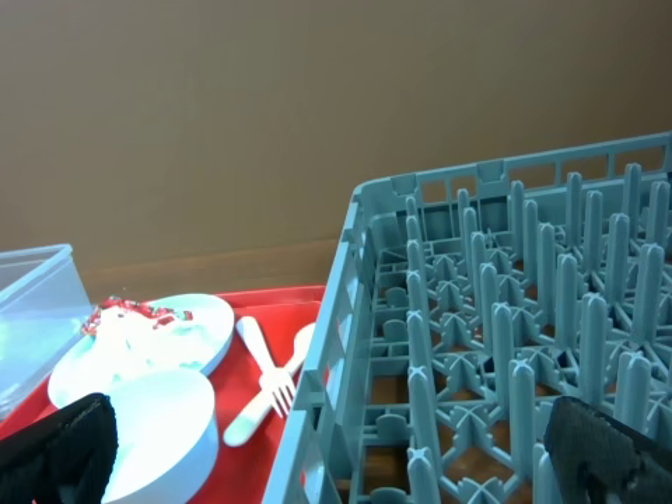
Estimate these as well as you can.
How far ahead, along the approach direction, is the red tray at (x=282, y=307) from the gripper fingers? Measure in centimetres. A rough figure will do. Number only. -> 36
What is the depth gap between the gripper fingertips and the white fork, along the approach direction only? Measure in centimetres. A rough figure will do. Number only. -> 23
How much left-right adjustment before the fingers are lined up with the white fork? Measure in centimetres. A rough figure will do. Number only. Positive means right. -> -5
Must the jaws be moved left so they line up with the red tray? -> Yes.
